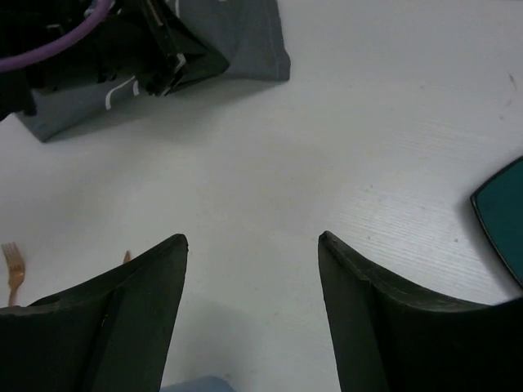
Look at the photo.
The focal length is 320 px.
**How far is the fork seen at (13, 257) from my fingertips? Roughly is fine.**
About 443 mm.

